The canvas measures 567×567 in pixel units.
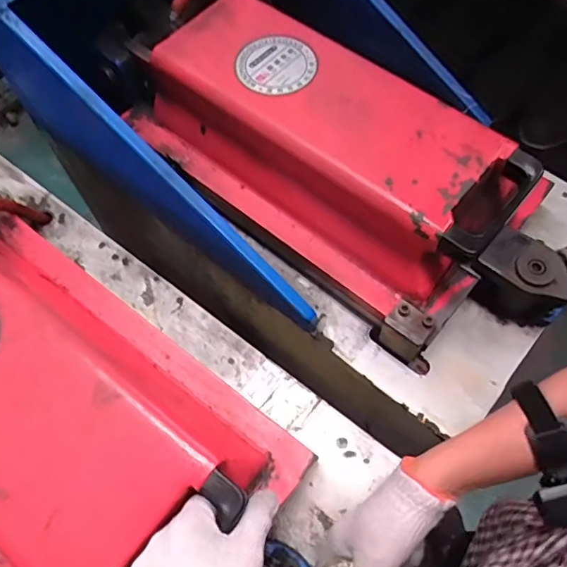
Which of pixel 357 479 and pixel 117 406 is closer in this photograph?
pixel 117 406

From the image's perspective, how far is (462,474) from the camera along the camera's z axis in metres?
0.422

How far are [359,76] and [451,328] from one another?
31.6 cm

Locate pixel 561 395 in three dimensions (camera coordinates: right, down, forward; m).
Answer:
(0.226, 0.091, 0.408)

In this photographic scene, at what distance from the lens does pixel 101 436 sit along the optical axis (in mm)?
440

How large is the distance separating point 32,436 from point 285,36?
0.526 metres

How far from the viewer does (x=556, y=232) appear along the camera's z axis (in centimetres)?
66.3

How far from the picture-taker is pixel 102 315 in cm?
58.5

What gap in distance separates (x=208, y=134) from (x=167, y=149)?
0.230 feet

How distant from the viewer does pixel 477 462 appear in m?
0.420

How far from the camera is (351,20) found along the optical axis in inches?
29.67

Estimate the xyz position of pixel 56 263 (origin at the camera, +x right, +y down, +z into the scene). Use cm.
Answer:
(-27.0, -2.3, 62.8)

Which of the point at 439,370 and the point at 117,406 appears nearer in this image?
the point at 117,406

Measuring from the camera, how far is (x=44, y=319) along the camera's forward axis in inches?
19.22

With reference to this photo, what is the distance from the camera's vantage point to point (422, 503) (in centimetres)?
42.0

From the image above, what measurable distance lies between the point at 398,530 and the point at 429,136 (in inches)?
16.01

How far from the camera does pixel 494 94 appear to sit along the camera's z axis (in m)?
0.982

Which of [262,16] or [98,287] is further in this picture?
[262,16]

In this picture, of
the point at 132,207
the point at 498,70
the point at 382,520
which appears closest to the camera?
the point at 382,520

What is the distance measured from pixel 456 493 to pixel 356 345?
0.215 meters

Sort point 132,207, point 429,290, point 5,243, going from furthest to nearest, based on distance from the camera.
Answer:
1. point 132,207
2. point 5,243
3. point 429,290

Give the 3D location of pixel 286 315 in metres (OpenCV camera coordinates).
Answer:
(0.004, 0.039, 0.620)

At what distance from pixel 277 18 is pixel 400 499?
0.586 meters
